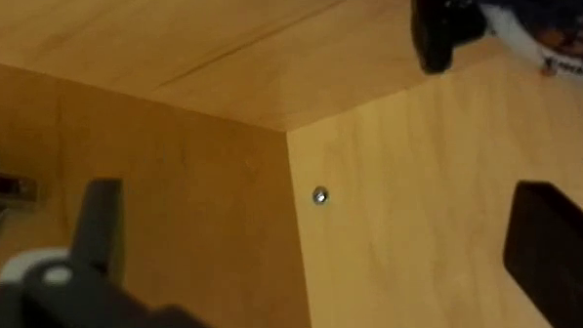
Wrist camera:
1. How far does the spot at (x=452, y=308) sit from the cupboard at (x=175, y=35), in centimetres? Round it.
Somewhere around 23 cm.
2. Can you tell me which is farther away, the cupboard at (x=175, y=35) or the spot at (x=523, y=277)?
The cupboard at (x=175, y=35) is the more distant one.
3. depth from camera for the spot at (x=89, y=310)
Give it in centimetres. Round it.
Estimated at 10 cm.
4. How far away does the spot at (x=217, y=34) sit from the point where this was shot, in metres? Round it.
Close to 0.36 m.
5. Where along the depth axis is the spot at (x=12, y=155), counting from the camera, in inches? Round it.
Its depth is about 14 in.
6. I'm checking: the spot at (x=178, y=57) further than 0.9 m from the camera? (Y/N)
N
